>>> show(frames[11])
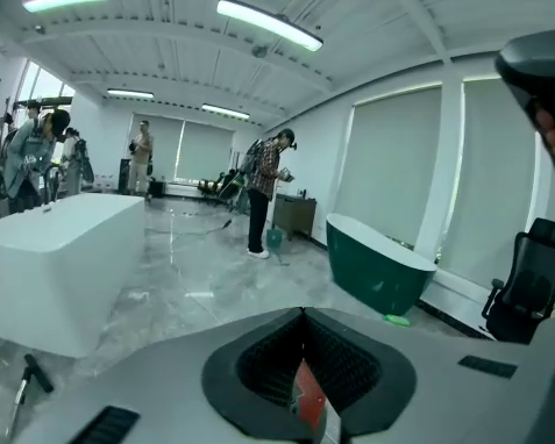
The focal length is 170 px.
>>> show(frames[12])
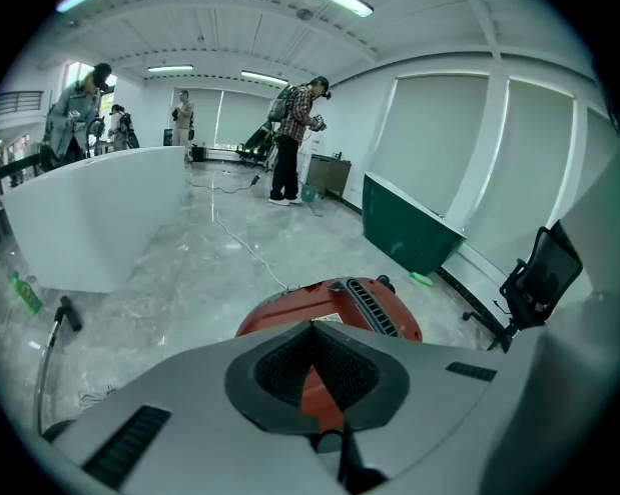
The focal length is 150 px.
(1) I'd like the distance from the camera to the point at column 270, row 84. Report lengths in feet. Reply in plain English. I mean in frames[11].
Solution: Approximately 10.1 feet.
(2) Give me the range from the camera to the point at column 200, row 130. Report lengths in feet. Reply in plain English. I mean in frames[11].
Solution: The depth is 15.5 feet.
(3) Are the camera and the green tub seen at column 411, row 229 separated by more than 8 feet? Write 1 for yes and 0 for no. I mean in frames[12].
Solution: 0
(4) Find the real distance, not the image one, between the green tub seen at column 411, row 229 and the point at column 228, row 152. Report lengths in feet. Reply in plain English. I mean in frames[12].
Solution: Straight line: 18.7 feet.
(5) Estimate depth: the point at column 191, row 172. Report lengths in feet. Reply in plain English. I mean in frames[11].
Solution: It's about 16.4 feet away.
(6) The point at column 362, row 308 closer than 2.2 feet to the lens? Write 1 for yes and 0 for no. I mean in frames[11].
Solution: 0
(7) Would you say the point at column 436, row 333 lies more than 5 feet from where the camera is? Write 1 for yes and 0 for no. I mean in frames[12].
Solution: 0
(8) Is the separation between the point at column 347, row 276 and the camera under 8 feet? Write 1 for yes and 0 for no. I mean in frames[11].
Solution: 1
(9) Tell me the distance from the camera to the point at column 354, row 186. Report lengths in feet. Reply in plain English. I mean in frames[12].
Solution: Roughly 8.7 feet from the viewpoint.
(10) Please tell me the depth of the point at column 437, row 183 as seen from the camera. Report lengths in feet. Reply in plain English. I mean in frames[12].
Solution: Somewhere near 5.0 feet.
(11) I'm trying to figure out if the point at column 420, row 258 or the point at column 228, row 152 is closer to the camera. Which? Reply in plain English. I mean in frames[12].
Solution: the point at column 420, row 258
